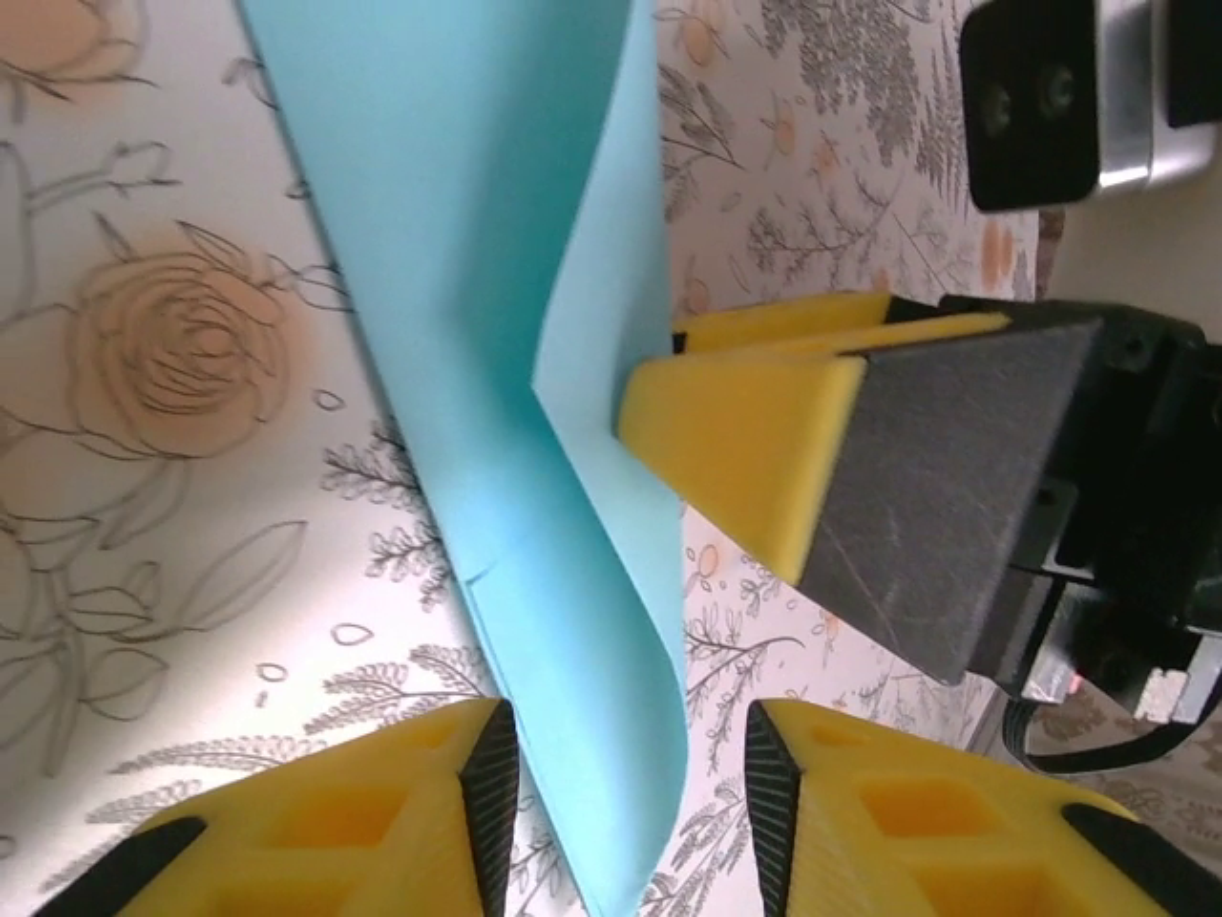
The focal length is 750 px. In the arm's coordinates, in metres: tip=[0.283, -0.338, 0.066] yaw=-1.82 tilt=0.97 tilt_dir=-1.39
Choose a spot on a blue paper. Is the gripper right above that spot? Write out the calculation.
Blue paper: pixel (472, 138)
Spot straight below the gripper: (393, 651)
Offset right in the image: about 0.016 m
Offset up in the image: about 0.086 m
Image right, in the arm's axes = (cos(yaw), sin(yaw)) = (cos(-1.82), sin(-1.82)) = (-0.247, -0.969)
Image up, in the arm's axes = (-sin(yaw), cos(yaw)) = (0.969, -0.247)
Move = offset right * image right + offset up * image up = 0.016 * (-0.247, -0.969) + 0.086 * (0.969, -0.247) = (0.079, -0.037) m
Goal = tip + move = (0.283, -0.338) + (0.079, -0.037) = (0.362, -0.375) m
Length of the move = sqrt(0.079^2 + (-0.037)^2) = 0.087 m
Lined up (within 0.02 m)? 0.087 >= 0.02, so no
